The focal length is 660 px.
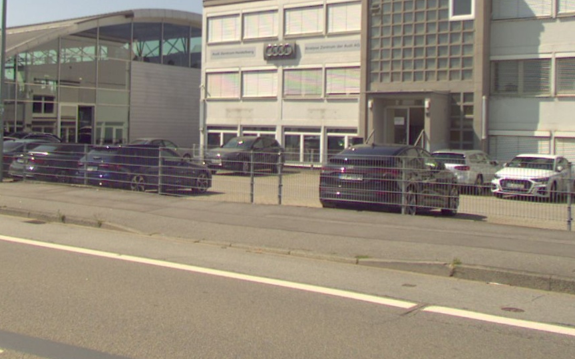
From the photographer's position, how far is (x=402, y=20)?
96.6 feet

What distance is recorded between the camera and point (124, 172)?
15.2 metres

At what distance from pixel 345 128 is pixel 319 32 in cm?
478

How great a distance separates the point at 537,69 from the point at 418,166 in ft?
60.0

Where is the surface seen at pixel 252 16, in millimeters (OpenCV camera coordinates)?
(-1846, -8364, 34561)

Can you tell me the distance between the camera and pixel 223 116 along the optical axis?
3582 cm

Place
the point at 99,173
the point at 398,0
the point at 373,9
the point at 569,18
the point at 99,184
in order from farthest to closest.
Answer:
1. the point at 398,0
2. the point at 373,9
3. the point at 569,18
4. the point at 99,184
5. the point at 99,173

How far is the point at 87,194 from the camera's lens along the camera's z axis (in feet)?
50.0

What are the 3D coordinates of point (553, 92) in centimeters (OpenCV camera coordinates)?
(1023, -337, 2757)

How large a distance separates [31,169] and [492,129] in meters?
19.0

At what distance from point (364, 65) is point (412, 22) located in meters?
2.73

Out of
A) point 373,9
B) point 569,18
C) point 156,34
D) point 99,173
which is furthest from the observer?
point 156,34

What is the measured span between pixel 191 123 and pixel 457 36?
24.8 meters

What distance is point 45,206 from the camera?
13.4 metres

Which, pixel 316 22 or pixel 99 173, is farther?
pixel 316 22

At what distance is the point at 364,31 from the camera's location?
99.5 feet

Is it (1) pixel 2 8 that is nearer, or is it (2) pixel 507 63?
(1) pixel 2 8

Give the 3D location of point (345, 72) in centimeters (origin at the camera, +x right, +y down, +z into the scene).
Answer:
(271, -502, 3220)

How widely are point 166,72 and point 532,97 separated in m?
25.7

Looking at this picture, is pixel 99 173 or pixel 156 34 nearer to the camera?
pixel 99 173

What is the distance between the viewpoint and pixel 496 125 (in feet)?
94.1

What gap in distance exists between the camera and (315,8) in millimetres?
32656

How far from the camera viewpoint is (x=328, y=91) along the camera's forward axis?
1282 inches
